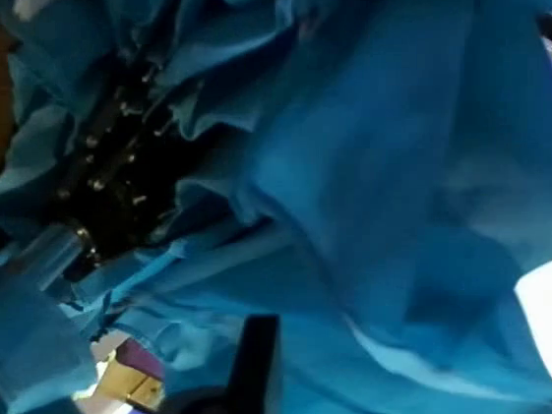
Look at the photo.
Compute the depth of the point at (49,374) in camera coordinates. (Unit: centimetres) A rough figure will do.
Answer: 20 cm
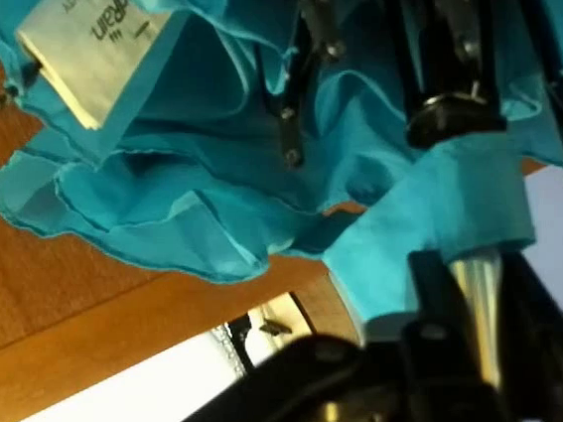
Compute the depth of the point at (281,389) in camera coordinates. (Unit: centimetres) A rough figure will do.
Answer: 11 cm
